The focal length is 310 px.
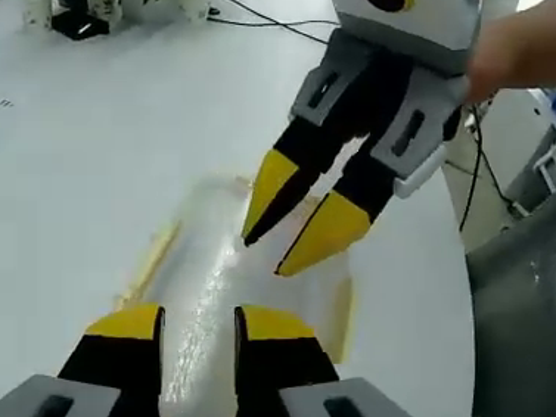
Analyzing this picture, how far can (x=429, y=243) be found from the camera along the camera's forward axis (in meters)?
0.32

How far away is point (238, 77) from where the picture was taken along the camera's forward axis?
43.0cm

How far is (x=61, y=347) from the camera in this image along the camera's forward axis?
158mm

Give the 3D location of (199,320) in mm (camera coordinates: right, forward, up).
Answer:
(-51, 207, -80)

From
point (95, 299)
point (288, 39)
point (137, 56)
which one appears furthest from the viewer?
point (288, 39)

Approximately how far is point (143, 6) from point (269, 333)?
2.017 feet

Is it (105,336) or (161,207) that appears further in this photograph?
(161,207)

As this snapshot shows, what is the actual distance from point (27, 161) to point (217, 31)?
0.45 metres

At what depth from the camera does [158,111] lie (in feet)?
1.09

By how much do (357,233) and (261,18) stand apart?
27.26 inches

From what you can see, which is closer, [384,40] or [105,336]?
[105,336]

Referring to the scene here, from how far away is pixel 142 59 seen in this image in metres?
0.40

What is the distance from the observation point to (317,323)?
9.15 inches

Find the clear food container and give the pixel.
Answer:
[213, 301]

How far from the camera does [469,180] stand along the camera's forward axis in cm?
202.3

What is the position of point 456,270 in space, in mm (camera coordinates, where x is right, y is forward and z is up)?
(207, 310, -75)

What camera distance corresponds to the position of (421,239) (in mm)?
322

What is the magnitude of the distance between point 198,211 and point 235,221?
3.3cm
